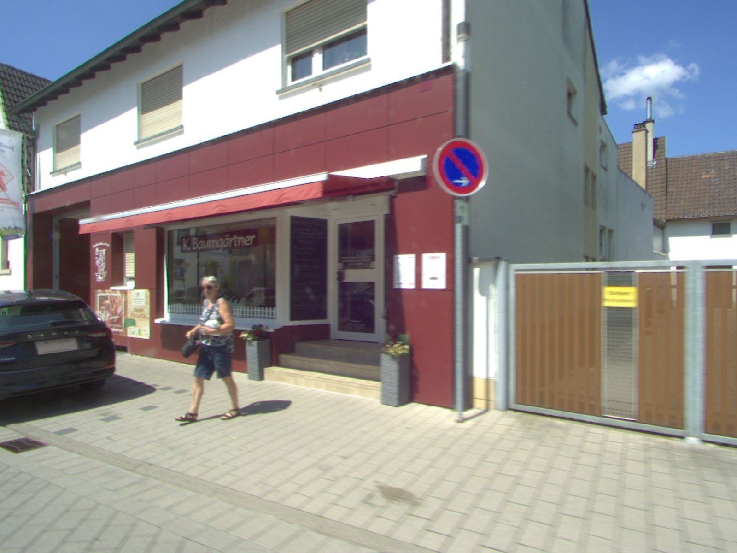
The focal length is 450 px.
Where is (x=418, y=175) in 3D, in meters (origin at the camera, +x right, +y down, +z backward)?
(0.63, -1.22, -5.71)

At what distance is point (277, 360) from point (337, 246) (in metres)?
2.12

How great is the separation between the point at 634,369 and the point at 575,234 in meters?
6.70

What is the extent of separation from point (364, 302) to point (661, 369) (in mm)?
5267

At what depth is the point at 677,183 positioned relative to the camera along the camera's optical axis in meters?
24.3

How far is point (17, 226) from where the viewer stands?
531 inches

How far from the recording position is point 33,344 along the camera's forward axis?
5462mm

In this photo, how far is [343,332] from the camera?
840cm

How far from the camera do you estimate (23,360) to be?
17.6 ft

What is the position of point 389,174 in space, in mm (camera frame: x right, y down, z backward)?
(280, -1253, -5841)

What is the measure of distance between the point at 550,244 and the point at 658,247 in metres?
16.1

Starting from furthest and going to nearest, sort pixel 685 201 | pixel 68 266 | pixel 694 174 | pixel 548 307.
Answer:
pixel 694 174 > pixel 685 201 > pixel 68 266 > pixel 548 307

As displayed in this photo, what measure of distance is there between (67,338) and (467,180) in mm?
5232

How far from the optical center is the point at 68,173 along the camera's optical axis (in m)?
12.5

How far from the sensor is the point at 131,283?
10721 millimetres

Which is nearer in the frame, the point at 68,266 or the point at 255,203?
the point at 255,203

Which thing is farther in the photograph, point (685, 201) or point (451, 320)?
point (685, 201)

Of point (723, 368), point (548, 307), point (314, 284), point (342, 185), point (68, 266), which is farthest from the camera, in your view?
point (68, 266)

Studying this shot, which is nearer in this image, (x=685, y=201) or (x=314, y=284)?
(x=314, y=284)

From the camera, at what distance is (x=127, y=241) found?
1072 cm

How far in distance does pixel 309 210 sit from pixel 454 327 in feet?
11.5

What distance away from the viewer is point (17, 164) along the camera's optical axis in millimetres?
13313

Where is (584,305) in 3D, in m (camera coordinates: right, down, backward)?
(2.30, 0.30, -4.76)
